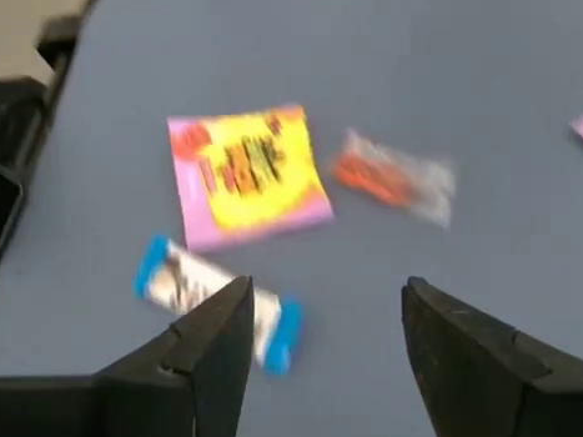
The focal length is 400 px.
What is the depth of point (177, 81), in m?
0.272
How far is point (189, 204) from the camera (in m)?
0.223
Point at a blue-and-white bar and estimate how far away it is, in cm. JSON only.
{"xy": [186, 280], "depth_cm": 20.0}
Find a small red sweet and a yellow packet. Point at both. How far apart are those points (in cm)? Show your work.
Small red sweet: at (393, 179), depth ≈ 23.0 cm
Yellow packet: at (250, 172), depth ≈ 22.7 cm
Difference across the image ≈ 8.2 cm
Depth difference = 23.0 − 22.7 = 0.3 cm
Total distance = √(difference across the image² + depth difference²) = √(8.2² + 0.3²) = 8.2 cm
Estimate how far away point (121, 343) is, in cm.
20.1
